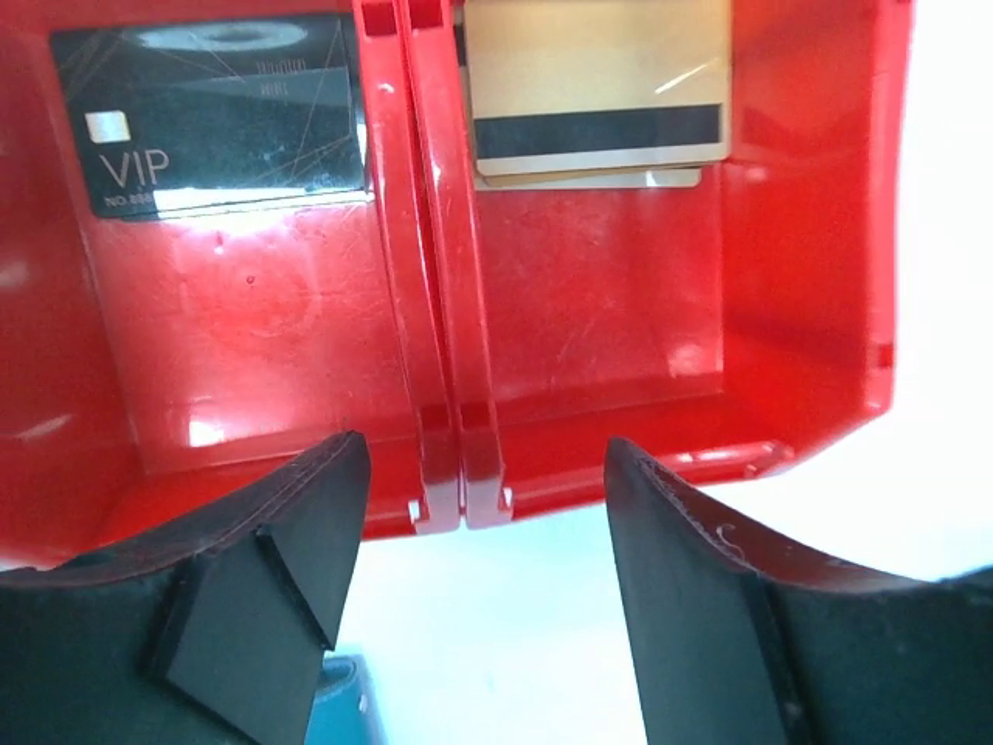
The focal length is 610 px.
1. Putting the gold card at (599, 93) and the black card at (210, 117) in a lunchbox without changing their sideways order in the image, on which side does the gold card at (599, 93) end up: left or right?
right
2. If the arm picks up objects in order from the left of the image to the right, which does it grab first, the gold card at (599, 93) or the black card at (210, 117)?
the black card
